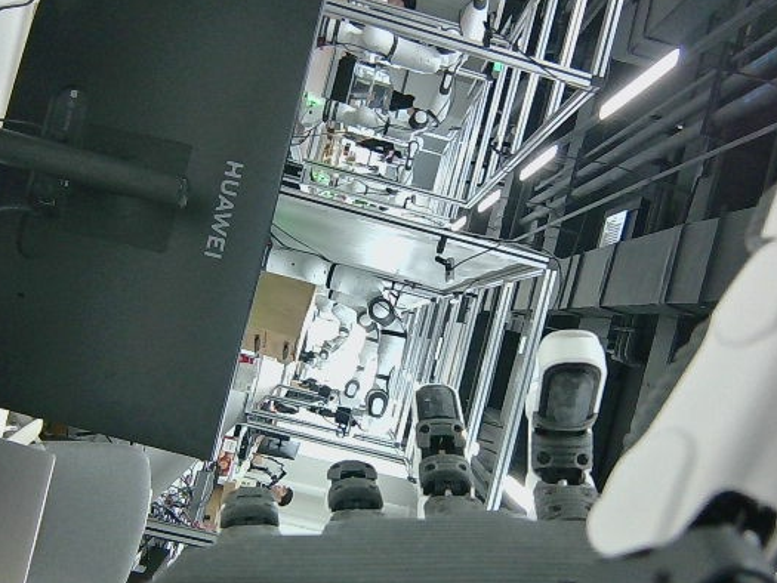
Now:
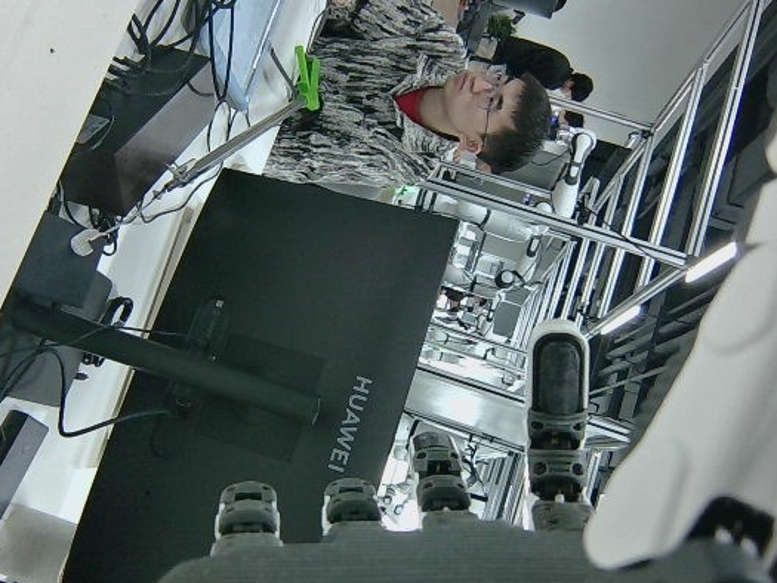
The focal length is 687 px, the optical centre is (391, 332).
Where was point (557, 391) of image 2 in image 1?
moved
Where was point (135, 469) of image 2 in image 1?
[4, 273]
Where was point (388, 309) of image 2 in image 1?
[255, 90]
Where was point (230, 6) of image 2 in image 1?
out of view
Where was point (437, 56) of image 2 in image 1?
out of view
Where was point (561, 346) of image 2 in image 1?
moved
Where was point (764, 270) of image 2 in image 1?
on the gripper
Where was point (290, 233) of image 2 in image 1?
[143, 12]
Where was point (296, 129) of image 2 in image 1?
out of view
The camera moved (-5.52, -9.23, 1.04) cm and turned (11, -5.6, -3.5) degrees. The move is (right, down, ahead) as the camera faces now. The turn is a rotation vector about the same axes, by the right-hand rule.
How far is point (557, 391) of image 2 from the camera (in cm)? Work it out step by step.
Match in image 1: it moved, so can't triangulate
Depth ≈ 19.9 cm
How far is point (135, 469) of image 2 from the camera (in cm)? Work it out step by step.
Match in image 1: (4, 273)
Lens distortion: small
Without the rotation = (4, 273) rotated by (-11, 5.6, 3.5) degrees = (89, 385)
Shift in y = 385 - 469 = -84 px
Pixels from centre = 385 - 332 = 53 px
Depth = (focal length × move down - pixels from centre × move ahead) / shift = (687 × (-9.23) - 53 × 1.04) / (-84) = (-6341.01 - 55.12) / (-84) = -6396.13 / (-84) = 76.1 cm
